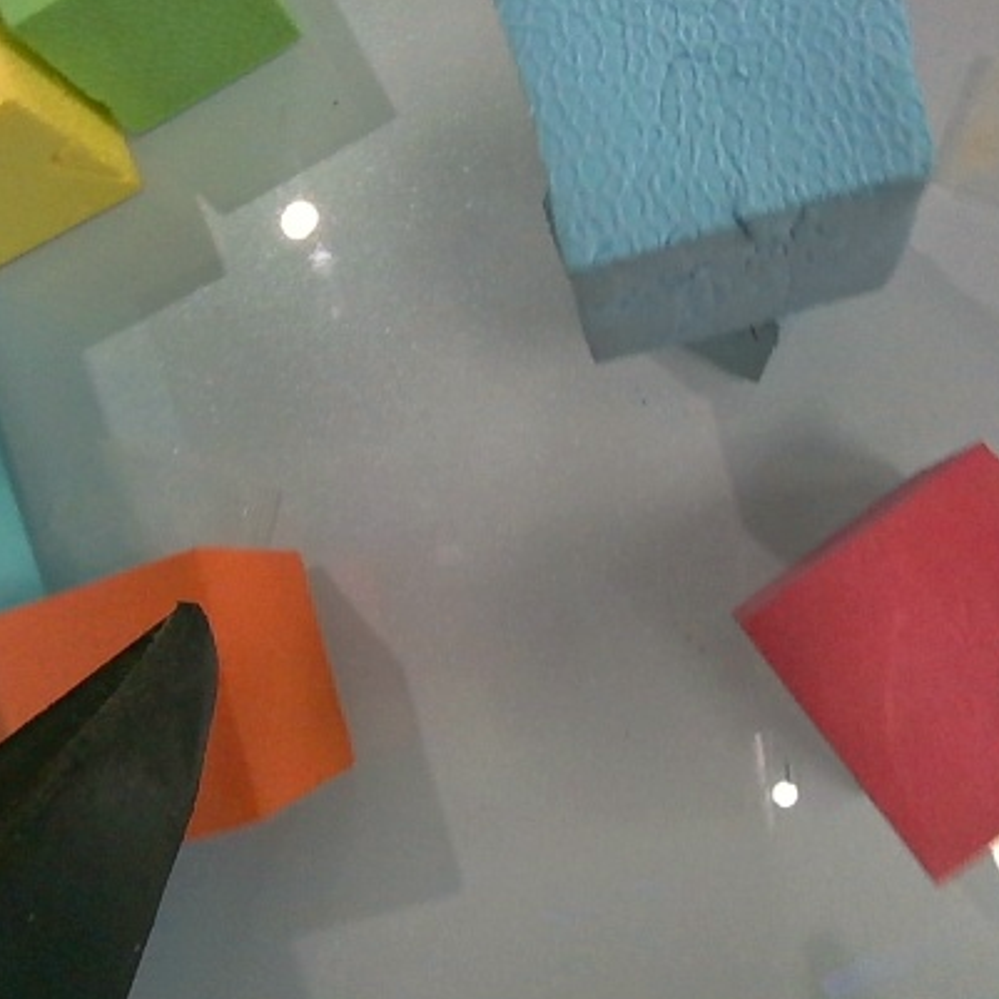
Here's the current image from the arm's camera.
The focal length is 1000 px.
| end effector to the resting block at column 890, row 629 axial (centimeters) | 6.4 |
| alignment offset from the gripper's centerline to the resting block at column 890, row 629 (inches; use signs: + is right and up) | (2.4, -2.1) |
